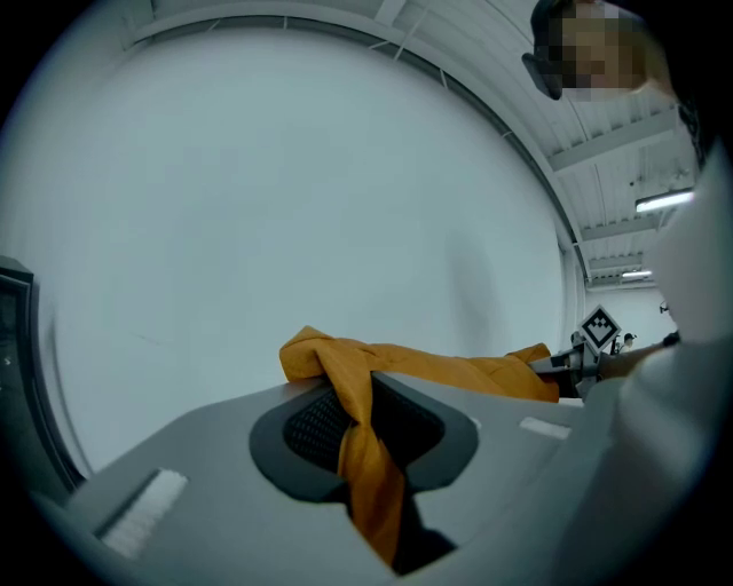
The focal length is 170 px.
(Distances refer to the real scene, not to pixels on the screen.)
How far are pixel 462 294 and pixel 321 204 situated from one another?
47.4 cm

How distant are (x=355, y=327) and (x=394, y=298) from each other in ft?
0.39

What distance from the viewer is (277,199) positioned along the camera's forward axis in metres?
0.32

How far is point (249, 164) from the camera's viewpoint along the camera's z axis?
0.30 meters

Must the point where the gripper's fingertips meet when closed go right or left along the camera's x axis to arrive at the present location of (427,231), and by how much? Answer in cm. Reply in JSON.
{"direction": "right", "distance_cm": 17.0}

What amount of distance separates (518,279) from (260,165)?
1.05 m

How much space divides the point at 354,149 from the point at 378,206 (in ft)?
0.61

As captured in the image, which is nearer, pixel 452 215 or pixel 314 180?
pixel 314 180

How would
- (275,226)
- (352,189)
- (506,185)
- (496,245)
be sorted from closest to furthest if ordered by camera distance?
(275,226), (352,189), (496,245), (506,185)

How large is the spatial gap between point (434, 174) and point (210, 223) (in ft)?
2.13

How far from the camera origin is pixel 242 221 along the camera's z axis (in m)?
0.30

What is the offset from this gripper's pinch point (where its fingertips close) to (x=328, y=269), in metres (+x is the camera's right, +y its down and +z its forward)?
(-0.086, -0.100, 0.248)

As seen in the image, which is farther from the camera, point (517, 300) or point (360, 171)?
point (517, 300)

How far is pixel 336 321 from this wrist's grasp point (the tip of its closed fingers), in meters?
0.26

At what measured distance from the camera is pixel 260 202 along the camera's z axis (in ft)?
1.02

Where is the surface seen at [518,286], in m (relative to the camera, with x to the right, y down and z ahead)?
(0.718, -0.023, 0.656)

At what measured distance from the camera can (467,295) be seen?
0.51 m

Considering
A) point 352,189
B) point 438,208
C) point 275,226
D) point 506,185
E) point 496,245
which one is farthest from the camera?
point 506,185

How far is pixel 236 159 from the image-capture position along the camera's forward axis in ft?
0.94

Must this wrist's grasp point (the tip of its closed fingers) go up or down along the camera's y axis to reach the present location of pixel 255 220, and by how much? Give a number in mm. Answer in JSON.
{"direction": "up", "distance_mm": 201}

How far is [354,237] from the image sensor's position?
0.38 m

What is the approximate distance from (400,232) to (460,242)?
0.24m

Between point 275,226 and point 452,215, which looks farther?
point 452,215

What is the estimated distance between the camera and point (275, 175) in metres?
0.32

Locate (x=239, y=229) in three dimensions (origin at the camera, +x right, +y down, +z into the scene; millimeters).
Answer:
(-254, -126, 294)

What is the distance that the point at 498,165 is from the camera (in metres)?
0.70

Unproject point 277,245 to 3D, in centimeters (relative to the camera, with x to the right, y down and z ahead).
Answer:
(-17.7, -9.4, 32.2)
